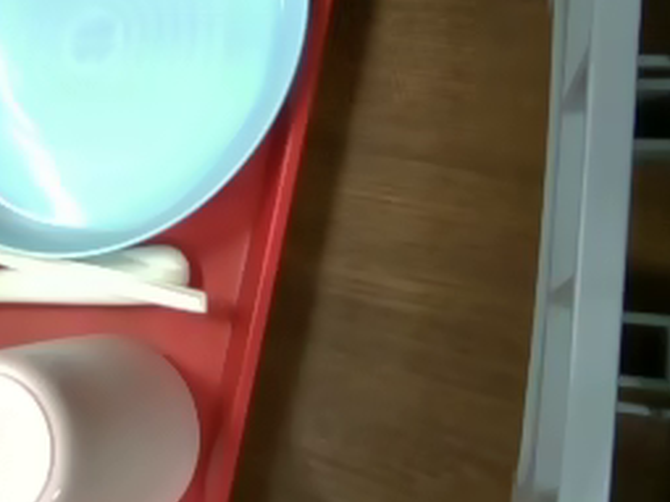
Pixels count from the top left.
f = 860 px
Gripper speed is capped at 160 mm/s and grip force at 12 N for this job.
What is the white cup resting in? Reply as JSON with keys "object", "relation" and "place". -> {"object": "white cup", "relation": "in", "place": "red tray"}
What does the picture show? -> A red tray holding a light blue dish, white utensils and a white cup sits on a brown wood-grain surface, with a grey plastic frame on the right.
Estimate how far from the lens the white cup at (64,453) is. -> 23.2 cm.
Give me the range from the camera to point (390,40). -> 32.0 cm.
Could you tell me how far apart point (219,279) and the white cup at (64,453) really are? -> 10.3 cm.
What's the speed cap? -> 160 mm/s
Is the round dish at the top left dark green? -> No, the round dish at the top left is light blue.
